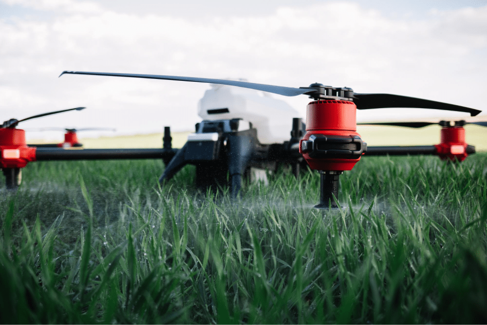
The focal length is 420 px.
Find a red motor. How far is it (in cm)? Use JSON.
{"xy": [331, 144], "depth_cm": 80.7}
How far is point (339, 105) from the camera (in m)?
0.81
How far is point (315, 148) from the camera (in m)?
0.81
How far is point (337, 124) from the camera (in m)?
0.81
